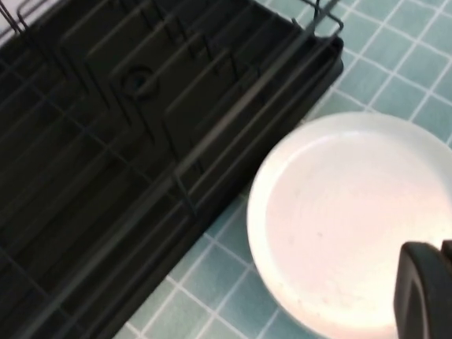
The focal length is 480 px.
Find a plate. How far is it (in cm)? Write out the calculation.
Pixel: (354, 213)
Opposite edges: (274, 298), (442, 143)
Apparent size = √((442 − 274)² + (298 − 143)²) = 229 px
True size ≈ 19.1 cm
Depth = focal length × true size / apparent size = 480 × 19.1 / 229 = 40.0 cm
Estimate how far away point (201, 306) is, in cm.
39.0
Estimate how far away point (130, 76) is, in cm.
49.4
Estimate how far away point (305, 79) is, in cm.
46.3
